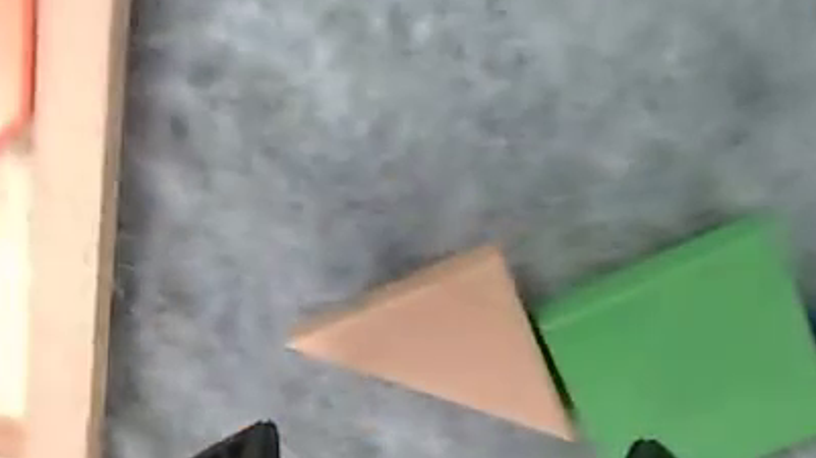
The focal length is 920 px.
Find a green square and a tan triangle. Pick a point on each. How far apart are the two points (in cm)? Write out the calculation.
Green square: at (692, 351), depth ≈ 13.7 cm
Tan triangle: at (450, 342), depth ≈ 13.7 cm
Offset across the image ≈ 3.6 cm
Depth offset = 13.7 - 13.7 = 0.0 cm
Straight-line distance = √(offset across the image² + depth offset²) = √(3.6² + 0.0²) = 3.6 cm
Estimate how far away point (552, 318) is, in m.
0.136
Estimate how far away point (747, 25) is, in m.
0.125
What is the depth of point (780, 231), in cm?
13.7
